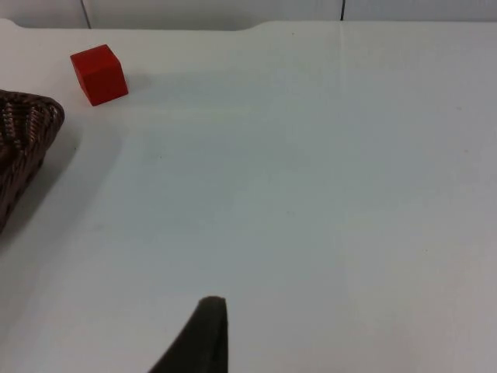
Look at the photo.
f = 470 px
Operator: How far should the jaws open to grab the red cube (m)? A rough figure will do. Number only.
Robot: 0.06
